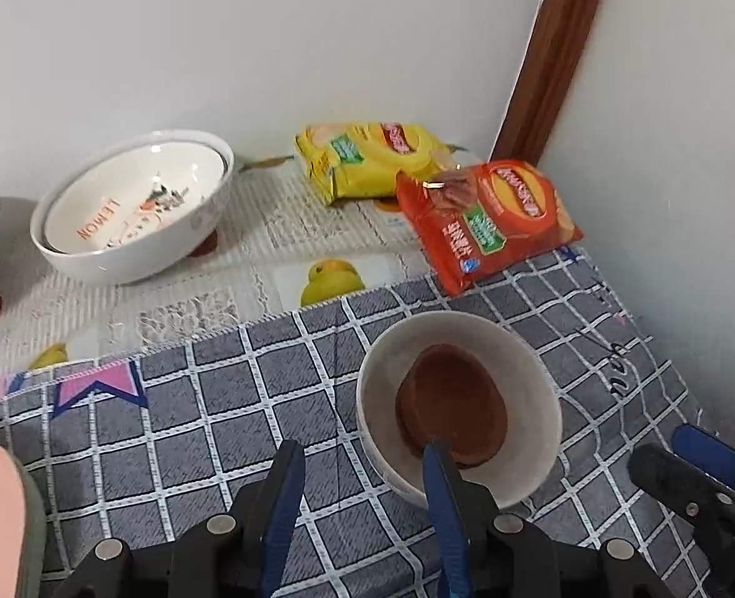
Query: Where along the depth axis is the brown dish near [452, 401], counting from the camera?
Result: About 8.4 inches from the camera.
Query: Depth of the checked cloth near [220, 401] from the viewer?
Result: Roughly 9.2 inches from the viewpoint.
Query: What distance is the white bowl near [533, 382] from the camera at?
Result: I'd estimate 8.7 inches.
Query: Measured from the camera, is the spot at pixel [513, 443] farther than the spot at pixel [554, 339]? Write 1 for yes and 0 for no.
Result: 0
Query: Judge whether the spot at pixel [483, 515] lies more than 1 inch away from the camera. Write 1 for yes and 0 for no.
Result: 1
